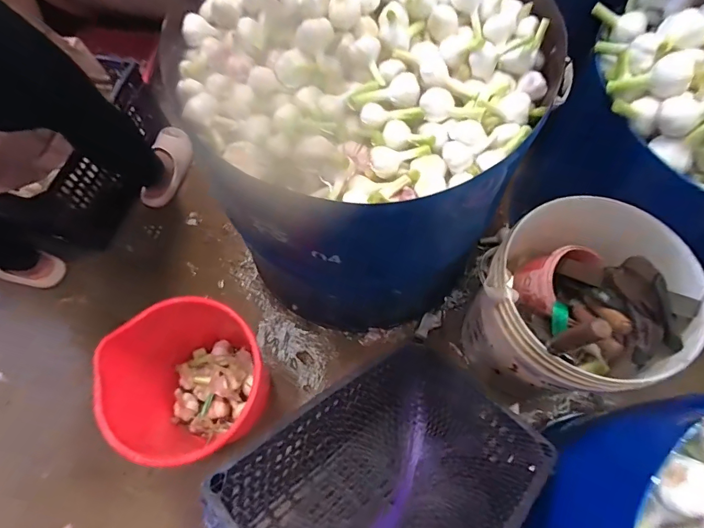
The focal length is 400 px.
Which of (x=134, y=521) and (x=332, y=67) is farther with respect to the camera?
(x=134, y=521)

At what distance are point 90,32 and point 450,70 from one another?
105.1cm

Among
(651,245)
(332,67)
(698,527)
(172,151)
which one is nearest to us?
(698,527)

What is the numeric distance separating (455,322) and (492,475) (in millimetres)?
431

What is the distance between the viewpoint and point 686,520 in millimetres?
414

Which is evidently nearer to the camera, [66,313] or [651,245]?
[651,245]

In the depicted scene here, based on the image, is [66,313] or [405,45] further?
[66,313]

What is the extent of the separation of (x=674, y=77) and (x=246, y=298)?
0.930 m

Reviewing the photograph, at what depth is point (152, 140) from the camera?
1.170 meters

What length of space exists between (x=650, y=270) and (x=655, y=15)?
47.1 centimetres

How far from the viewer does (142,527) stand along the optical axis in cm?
83.5

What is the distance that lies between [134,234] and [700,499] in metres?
1.207

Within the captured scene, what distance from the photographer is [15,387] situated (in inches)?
38.47

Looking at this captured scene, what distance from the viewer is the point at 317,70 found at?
1.939 feet

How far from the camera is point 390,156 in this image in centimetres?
53.7

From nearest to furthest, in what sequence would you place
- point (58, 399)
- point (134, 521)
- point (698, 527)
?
point (698, 527)
point (134, 521)
point (58, 399)

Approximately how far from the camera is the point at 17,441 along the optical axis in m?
0.943

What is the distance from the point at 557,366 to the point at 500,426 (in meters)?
0.149

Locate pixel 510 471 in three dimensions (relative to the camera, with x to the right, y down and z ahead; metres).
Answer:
(0.240, 0.314, 0.609)

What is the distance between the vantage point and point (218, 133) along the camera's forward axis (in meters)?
0.561

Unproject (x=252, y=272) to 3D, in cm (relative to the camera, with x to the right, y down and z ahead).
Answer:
(-25.4, 2.3, 103.8)

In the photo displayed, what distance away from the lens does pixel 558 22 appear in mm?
590

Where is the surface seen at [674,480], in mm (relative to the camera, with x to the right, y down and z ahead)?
(337, 226, 419)
